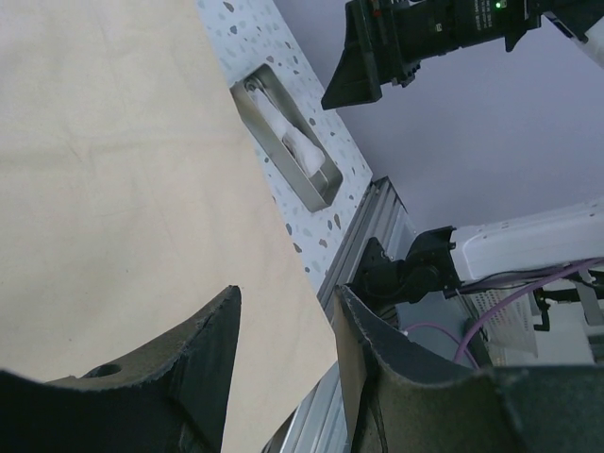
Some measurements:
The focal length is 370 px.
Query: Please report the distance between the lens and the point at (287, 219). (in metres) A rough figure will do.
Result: 0.47 metres.
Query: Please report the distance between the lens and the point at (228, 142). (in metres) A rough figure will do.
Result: 0.42 metres.
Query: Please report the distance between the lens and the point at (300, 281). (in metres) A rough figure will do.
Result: 0.45 metres.
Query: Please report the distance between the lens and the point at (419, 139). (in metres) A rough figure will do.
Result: 0.71 metres.
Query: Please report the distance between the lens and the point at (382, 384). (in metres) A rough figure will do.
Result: 0.06 metres.
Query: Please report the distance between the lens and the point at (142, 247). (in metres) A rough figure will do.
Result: 0.30 metres.
